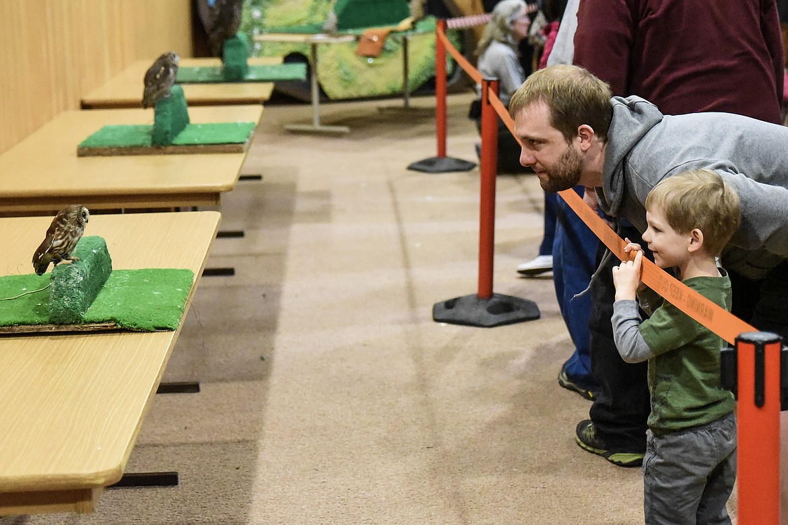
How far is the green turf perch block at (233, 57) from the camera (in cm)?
515.6
